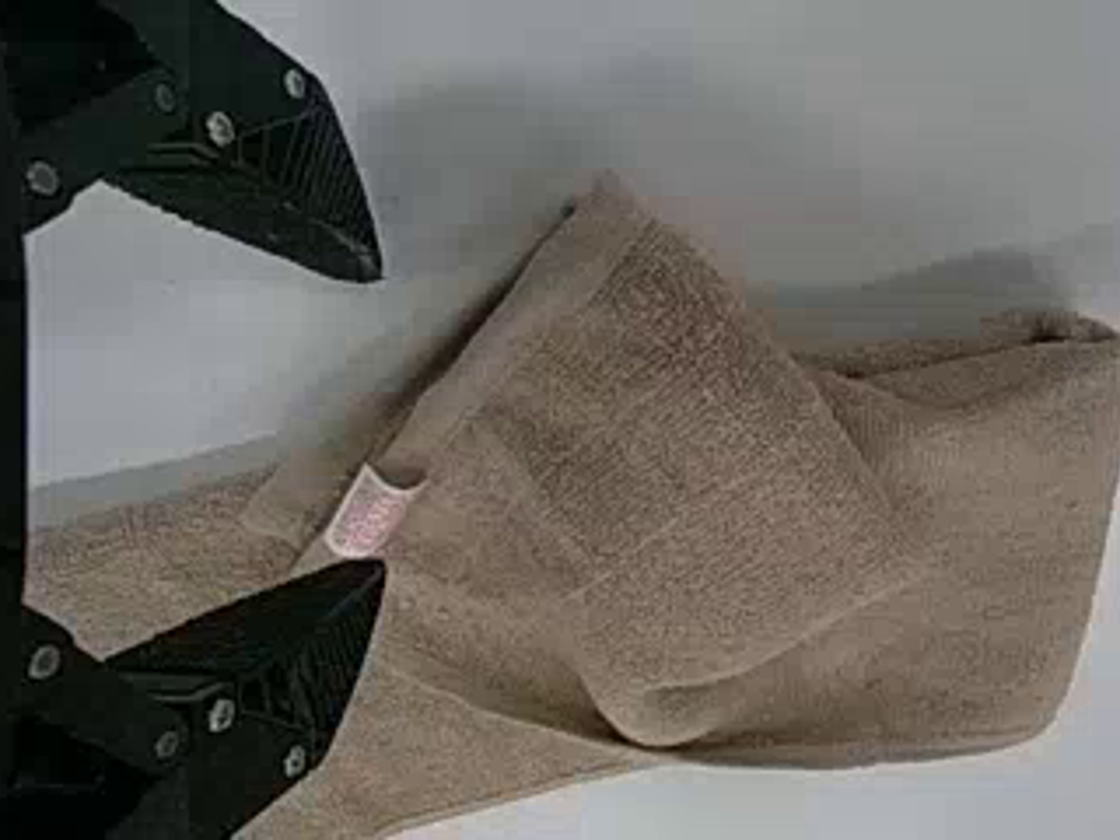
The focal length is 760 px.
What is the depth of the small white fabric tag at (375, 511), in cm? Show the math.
Real span ≈ 1.6 cm
Edge pixels: (348, 494), (398, 526)
Apparent span = sqrt((398 - 348)^2 + (526 - 494)^2) = 59 px
Distance from the camera = focal length * real span / apparent span = 760 * 1.6 / 59 = 20.6 cm
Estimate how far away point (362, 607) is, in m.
0.17
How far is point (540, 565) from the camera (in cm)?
22.1
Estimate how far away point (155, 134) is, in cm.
11.6
